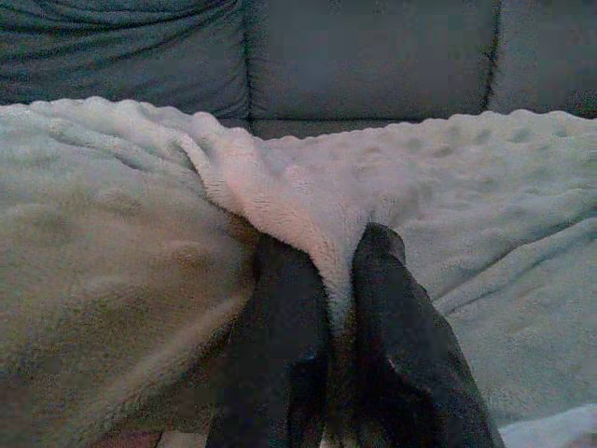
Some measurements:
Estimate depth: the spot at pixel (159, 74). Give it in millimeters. ~612 mm
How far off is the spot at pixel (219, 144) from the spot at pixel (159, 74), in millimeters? ~573 mm
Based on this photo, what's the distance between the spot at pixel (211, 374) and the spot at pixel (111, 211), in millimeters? ~43 mm
